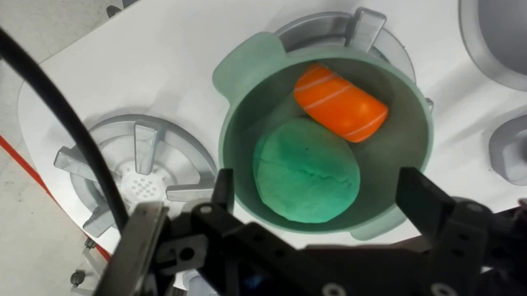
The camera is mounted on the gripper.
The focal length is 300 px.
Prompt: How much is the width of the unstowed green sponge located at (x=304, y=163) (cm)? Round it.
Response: Best guess: 6 cm.

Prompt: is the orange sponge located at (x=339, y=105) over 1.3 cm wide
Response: yes

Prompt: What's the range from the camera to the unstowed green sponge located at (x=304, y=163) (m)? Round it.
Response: That's 0.16 m.

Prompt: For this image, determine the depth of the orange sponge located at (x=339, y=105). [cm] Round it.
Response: Somewhere near 17 cm.

